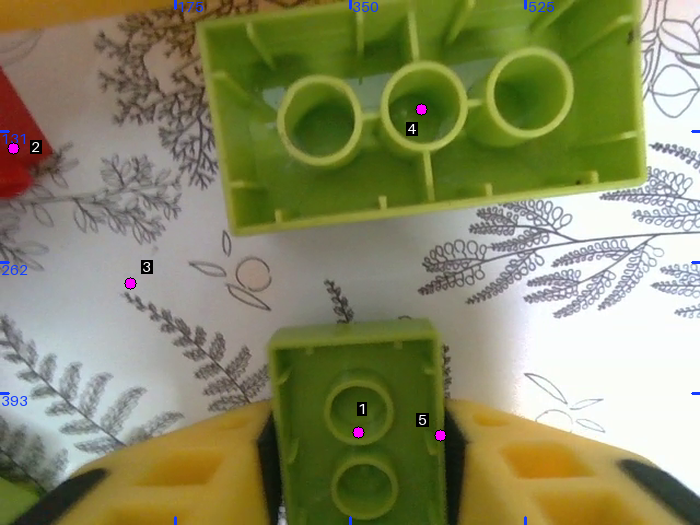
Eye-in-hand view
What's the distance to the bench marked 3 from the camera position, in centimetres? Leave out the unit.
9.0
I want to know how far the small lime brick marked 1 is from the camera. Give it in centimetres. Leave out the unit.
8.1
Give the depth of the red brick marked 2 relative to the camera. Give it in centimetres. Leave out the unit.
7.7
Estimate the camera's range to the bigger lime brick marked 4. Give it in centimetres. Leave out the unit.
8.3
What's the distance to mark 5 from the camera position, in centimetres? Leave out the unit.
8.0
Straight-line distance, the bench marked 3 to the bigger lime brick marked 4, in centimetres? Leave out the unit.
7.0
